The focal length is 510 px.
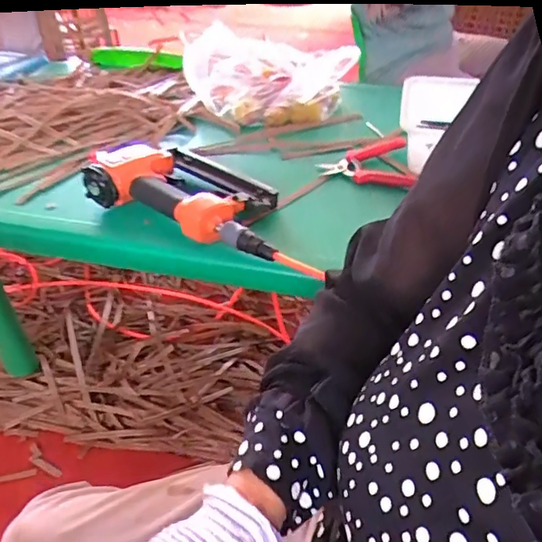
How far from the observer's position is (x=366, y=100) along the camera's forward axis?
0.939m

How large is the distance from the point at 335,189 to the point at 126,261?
0.951 ft

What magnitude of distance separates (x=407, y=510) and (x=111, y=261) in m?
0.512

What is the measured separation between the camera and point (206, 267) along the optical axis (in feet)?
2.004

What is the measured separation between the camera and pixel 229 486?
28.5 centimetres

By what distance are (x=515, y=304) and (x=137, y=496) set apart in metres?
0.378

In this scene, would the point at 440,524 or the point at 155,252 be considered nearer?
the point at 440,524

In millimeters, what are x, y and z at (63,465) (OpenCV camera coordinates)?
(-371, 347, 908)

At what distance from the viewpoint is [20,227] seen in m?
0.660

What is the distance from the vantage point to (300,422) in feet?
0.974

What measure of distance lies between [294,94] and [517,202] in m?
0.653

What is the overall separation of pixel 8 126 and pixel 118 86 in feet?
0.606

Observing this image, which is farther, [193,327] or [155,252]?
[193,327]

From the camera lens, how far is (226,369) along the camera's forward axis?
103.3cm

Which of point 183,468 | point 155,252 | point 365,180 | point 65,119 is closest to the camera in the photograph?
point 155,252

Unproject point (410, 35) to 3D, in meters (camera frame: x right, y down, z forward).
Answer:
(0.356, -0.602, 1.299)

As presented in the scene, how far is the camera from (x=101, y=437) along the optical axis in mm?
931

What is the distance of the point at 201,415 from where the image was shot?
95.4cm

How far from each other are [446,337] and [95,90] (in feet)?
2.602

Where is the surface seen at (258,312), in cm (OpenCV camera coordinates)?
(-2.8, 9.3, 115.7)

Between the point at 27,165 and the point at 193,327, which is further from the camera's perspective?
the point at 193,327

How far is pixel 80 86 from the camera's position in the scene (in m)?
0.868

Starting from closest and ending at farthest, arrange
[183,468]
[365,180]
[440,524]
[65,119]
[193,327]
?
[440,524] < [365,180] < [65,119] < [183,468] < [193,327]
